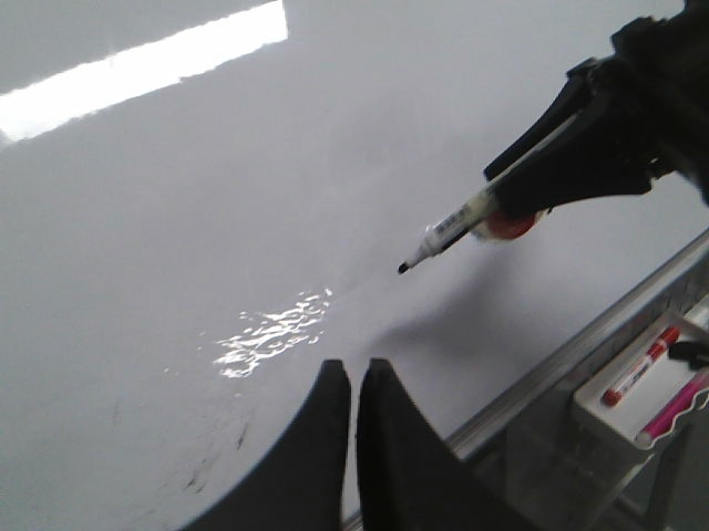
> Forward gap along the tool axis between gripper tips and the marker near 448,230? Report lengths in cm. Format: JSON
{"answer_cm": 18.8}
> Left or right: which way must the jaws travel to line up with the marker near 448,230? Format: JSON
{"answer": "right"}
